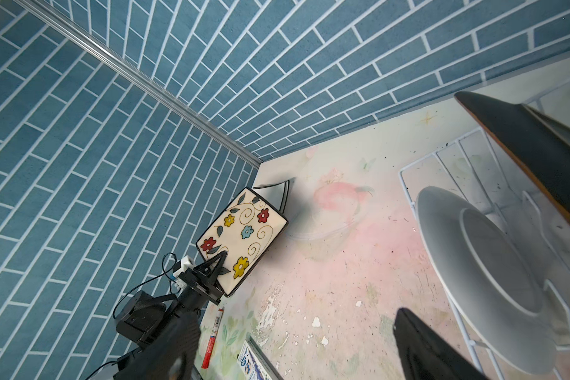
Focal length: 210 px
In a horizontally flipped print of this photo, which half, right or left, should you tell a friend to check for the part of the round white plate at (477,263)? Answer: left
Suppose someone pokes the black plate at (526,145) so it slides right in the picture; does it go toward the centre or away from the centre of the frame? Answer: away from the centre
